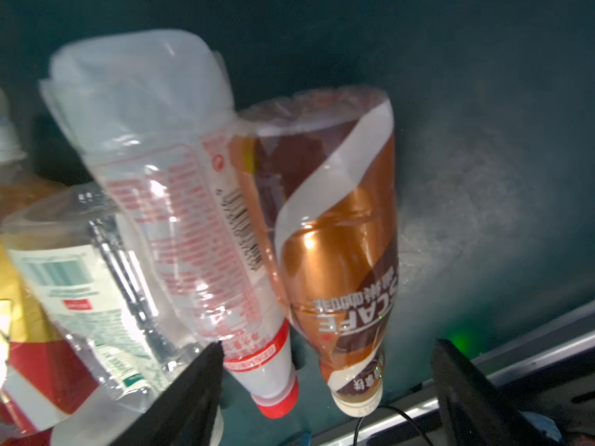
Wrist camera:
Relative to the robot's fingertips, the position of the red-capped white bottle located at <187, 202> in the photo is higher.
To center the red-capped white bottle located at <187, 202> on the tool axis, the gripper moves 4.6 centimeters to the left and 4.7 centimeters up.
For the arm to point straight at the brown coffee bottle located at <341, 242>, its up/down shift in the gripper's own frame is 4.0 centimeters up.
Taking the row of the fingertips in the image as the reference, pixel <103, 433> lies below it.
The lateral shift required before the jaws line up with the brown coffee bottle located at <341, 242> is 0.8 centimeters to the right.
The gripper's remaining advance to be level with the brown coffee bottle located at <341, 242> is 0.9 centimeters.
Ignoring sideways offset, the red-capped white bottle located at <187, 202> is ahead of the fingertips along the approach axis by 2.3 centimeters.
